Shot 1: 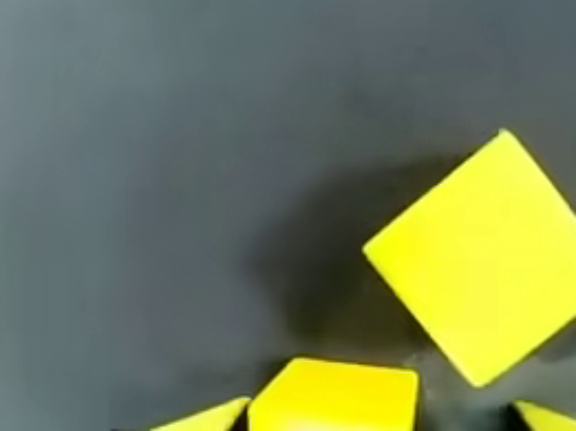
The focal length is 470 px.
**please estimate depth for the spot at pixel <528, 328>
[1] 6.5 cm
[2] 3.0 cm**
1

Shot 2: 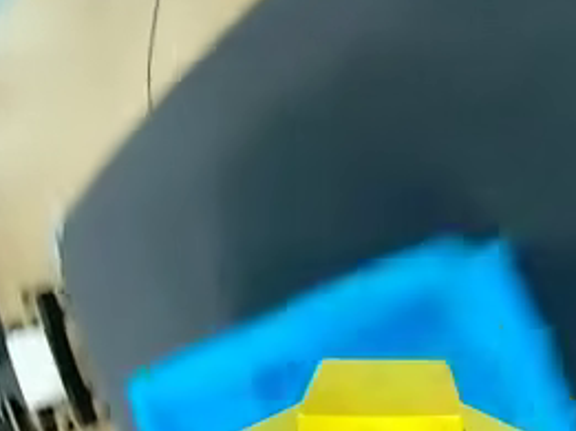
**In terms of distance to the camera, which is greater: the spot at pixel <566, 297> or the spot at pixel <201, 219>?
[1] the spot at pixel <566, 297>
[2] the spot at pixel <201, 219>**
2

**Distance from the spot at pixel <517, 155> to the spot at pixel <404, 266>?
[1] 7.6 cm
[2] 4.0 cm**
1

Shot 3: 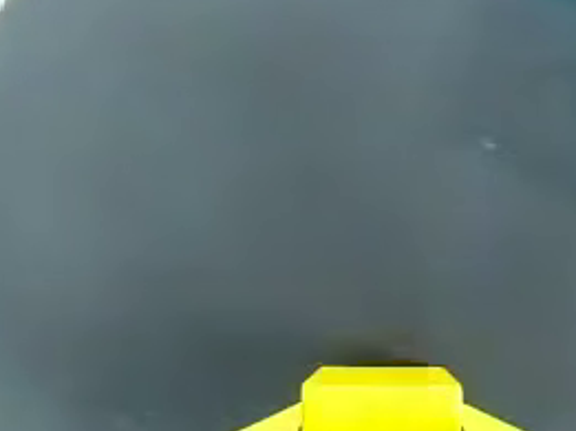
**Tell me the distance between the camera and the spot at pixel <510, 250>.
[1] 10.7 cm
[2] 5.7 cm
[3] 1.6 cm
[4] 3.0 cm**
1

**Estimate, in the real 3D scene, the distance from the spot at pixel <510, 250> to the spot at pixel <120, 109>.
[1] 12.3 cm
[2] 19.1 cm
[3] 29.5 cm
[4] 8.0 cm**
1

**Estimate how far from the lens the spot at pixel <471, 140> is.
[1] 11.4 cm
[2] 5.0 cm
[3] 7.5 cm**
1

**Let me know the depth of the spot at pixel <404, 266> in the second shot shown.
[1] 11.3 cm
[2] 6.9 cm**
1

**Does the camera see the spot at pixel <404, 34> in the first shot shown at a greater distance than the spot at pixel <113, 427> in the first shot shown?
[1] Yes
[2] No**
2

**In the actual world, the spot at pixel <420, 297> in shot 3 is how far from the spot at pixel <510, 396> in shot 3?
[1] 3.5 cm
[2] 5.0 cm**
1

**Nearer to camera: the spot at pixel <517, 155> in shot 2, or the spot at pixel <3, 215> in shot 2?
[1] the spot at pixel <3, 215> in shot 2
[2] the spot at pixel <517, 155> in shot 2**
2

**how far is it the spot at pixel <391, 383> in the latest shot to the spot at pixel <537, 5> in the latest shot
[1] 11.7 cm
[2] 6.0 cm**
1

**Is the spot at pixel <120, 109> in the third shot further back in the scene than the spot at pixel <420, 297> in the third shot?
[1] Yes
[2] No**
1

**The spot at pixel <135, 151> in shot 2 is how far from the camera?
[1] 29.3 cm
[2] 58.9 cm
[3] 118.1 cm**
1

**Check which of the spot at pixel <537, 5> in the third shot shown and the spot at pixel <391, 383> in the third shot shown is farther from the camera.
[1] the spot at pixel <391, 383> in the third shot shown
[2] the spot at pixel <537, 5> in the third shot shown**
2

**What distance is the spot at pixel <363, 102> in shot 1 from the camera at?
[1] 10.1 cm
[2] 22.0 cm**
1

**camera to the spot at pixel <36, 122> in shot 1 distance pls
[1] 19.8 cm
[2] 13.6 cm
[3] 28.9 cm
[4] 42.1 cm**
2

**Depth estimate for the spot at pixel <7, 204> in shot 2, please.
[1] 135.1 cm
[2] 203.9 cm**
2

